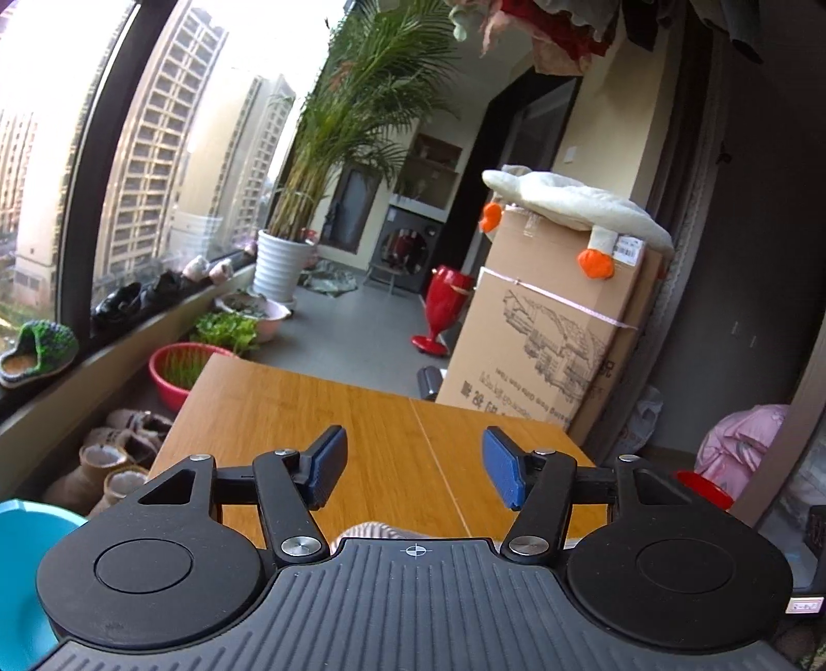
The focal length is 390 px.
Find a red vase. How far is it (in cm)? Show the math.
Pixel: (448, 292)
Opposite edges: (425, 352), (456, 270)
Size in the image = √((456 - 425)² + (352 - 270)²) = 88 px
Physical size ≈ 53.9 cm
Distance from the camera = focal length · physical size / size in the image = 390 · 53.9 / 88 = 238.9 cm
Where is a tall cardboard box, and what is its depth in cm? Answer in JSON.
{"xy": [529, 352], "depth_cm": 99.1}
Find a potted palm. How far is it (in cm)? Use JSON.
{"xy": [385, 73], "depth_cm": 177.8}
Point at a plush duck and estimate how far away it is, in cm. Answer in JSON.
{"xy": [577, 206], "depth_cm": 79.6}
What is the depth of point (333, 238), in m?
4.009
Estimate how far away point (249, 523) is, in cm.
23.7
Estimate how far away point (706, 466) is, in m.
1.087
